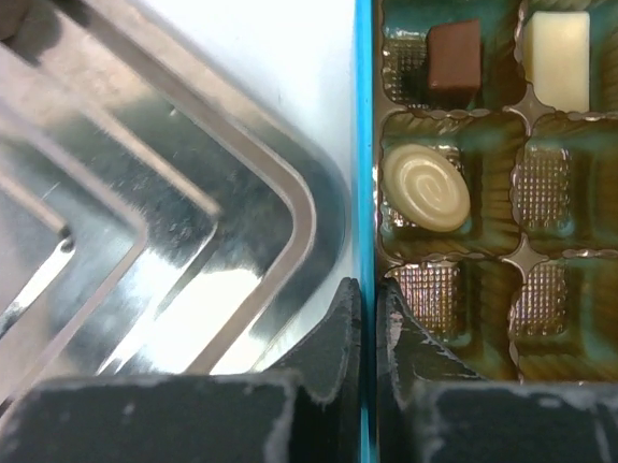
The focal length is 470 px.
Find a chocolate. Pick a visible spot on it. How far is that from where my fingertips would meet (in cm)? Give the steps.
Where the fingertips would meet: pixel (372, 288), depth ≈ 14.9 cm
Chocolate: pixel (455, 38), depth ≈ 14.4 cm
Ahead = object depth − fingertip depth = 14.4 − 14.9 = -0.5 cm
Right of the fingertips ≈ 2.6 cm
Down from the fingertips ≈ -7.9 cm
Straight-line distance = √(ahead² + right² + down²) = √((-0.5)² + 2.6² + (-7.9)²) = 8.3 cm
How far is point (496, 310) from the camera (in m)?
0.170
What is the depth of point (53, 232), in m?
0.184
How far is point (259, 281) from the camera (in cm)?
18.7
